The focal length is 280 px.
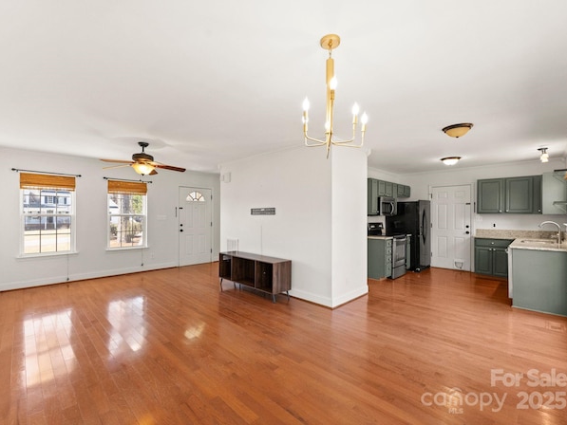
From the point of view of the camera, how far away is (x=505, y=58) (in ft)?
6.70

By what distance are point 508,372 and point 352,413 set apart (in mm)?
1585

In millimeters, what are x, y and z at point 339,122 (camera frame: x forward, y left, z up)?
(3505, -698, 1118)

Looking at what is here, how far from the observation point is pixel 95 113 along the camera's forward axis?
10.5ft

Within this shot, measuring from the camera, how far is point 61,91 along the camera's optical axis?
2645 millimetres

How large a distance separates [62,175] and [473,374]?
7089mm

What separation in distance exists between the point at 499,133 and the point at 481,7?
3050 mm

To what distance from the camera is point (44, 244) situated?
546 cm

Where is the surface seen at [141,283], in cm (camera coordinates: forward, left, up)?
(568, 285, -143)

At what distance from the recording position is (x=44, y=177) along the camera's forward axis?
5.37 meters

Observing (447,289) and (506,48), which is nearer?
(506,48)

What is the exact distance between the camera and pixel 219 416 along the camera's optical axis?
195 cm

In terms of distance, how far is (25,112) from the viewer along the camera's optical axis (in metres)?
3.21

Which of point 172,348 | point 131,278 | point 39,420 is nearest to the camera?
point 39,420

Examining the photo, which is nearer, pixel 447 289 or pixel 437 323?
pixel 437 323

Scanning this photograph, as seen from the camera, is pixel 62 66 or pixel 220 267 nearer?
pixel 62 66

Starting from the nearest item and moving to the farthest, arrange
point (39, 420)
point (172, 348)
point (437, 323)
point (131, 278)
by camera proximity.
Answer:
point (39, 420) → point (172, 348) → point (437, 323) → point (131, 278)

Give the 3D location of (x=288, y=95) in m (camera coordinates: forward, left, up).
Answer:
(2.69, -0.05, 1.12)

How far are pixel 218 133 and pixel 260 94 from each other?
1.45m

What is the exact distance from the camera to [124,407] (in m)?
2.05

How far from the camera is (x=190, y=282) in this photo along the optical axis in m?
5.76

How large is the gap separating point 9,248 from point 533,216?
10381 millimetres

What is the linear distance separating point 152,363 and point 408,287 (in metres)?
4.46
